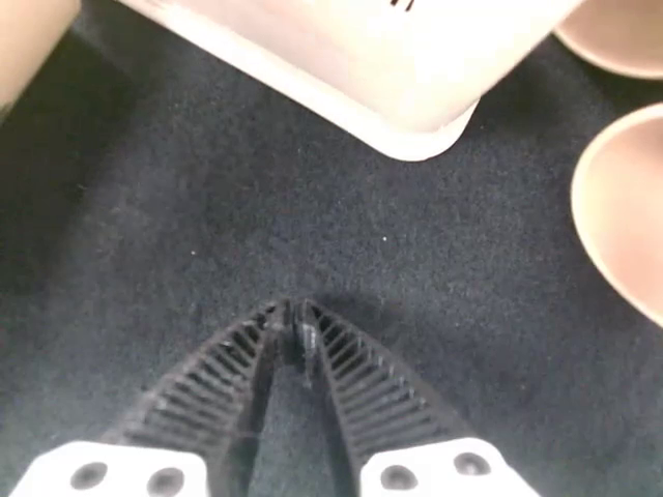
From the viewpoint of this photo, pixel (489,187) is 146mm away.
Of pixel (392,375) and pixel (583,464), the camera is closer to pixel (392,375).
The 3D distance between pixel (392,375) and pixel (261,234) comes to 62mm.
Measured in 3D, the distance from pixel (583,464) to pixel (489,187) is 84mm.
